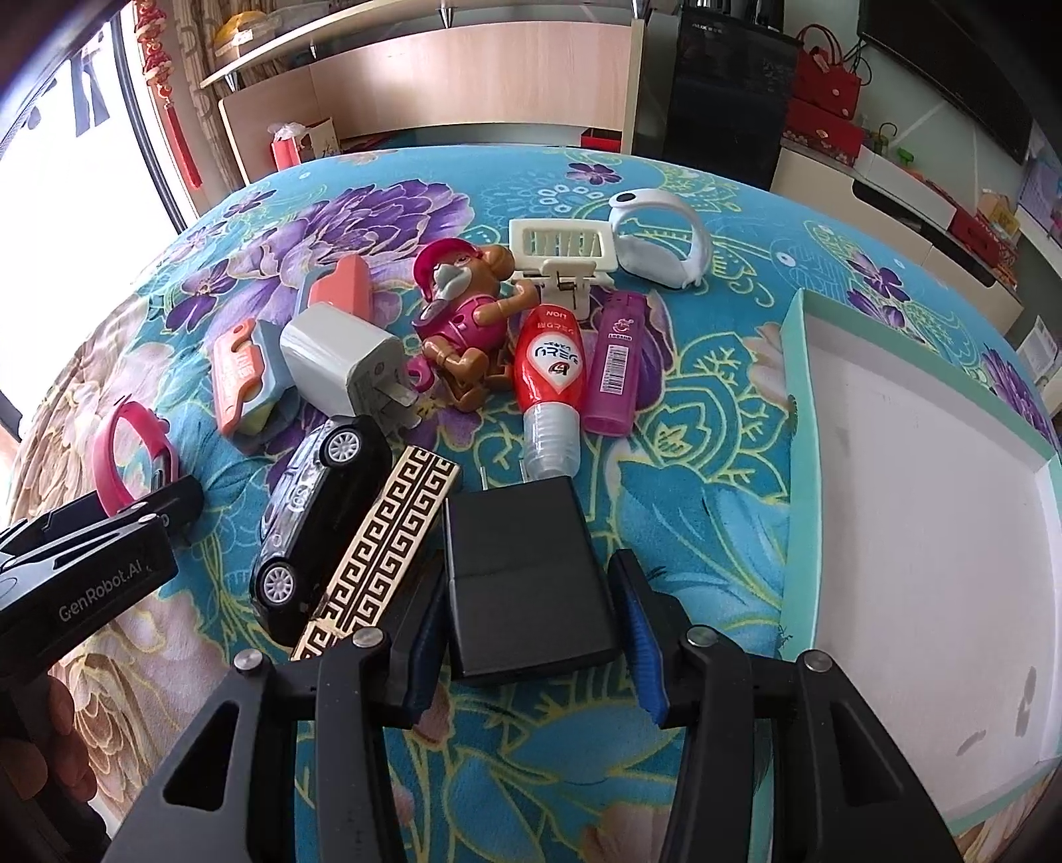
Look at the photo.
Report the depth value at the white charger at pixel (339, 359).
11.7 centimeters

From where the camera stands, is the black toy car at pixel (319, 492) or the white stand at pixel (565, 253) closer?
the black toy car

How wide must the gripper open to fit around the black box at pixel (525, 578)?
3.8 centimeters

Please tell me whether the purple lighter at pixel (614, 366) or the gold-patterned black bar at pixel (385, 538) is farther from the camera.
the purple lighter

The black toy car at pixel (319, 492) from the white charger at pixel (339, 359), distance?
4.4 centimeters

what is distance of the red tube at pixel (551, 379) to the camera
14.0 centimeters

